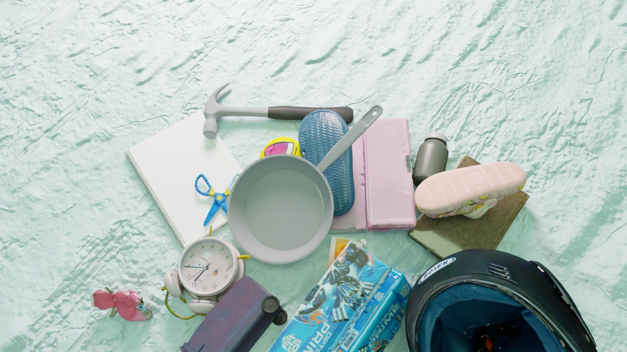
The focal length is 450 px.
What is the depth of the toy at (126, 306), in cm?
78.3
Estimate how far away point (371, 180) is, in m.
0.853
